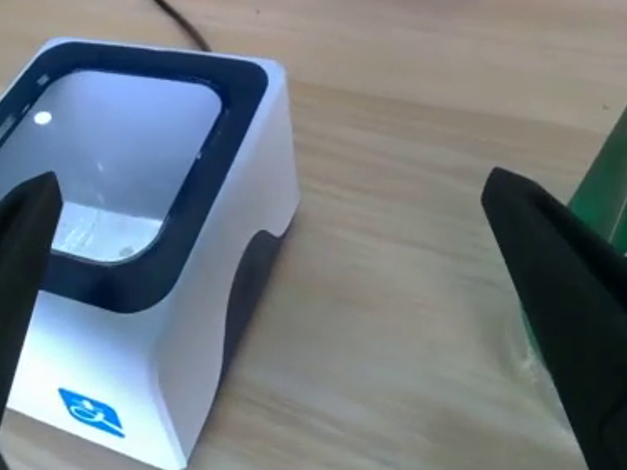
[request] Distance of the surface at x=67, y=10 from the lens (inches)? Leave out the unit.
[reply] 13.1
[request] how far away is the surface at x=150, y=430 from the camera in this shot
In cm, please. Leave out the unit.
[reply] 13.6
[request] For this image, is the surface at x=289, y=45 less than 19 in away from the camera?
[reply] yes
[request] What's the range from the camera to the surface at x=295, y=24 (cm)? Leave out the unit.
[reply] 31.1
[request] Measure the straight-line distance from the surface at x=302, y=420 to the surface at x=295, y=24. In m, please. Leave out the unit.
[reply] 0.229
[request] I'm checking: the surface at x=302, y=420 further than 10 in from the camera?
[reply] no
